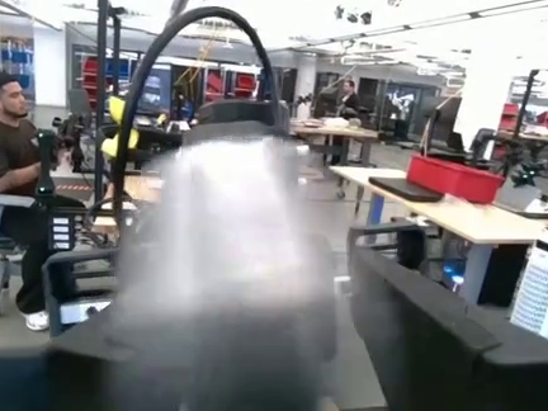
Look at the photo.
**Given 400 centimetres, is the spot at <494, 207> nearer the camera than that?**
Yes

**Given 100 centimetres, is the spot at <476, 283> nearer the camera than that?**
No

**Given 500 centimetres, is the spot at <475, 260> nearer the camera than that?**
Yes

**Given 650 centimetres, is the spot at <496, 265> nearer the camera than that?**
Yes

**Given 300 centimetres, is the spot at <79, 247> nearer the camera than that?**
Yes

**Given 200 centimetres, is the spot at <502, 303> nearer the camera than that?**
No

